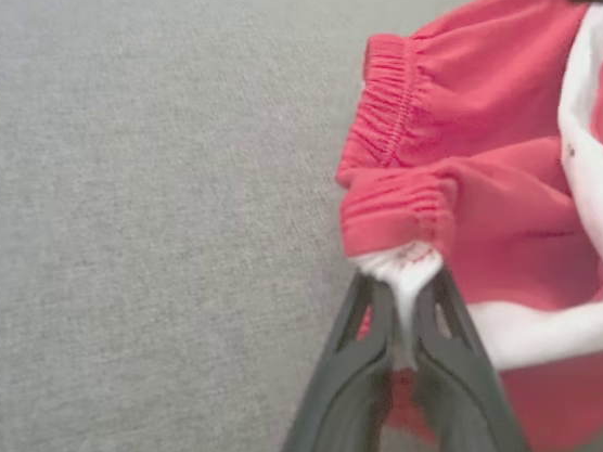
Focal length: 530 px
Estimate depth: the spot at (229, 209). Answer: 20.8 cm
depth from camera for the spot at (387, 268) Answer: 9.0 cm
How far from the camera would you say the spot at (112, 7) is? Answer: 32.2 cm
The spot at (75, 175) is how far from the camera? Answer: 21.4 cm
which is deeper the spot at (342, 443) or the spot at (52, 409) Answer: the spot at (52, 409)
